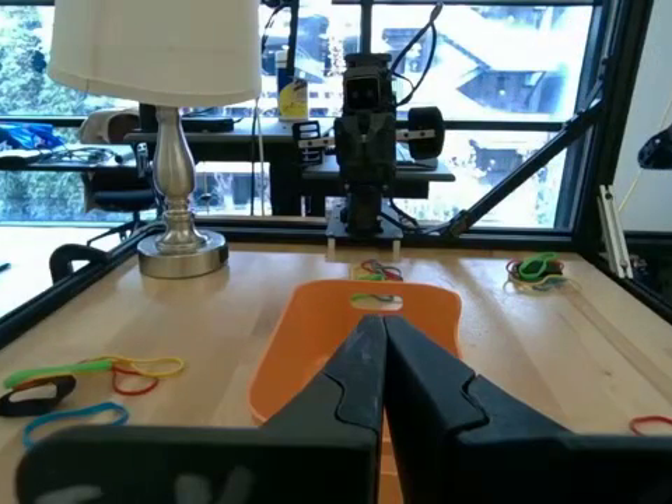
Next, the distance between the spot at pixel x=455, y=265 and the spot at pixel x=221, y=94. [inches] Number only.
16.0
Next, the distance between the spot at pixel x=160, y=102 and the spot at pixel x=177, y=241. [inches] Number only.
7.7
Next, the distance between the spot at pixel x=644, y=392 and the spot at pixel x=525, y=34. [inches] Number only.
111.7
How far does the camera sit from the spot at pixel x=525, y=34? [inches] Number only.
106.3
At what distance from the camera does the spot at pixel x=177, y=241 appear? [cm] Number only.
63.2
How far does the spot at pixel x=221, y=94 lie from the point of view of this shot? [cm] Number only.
54.1
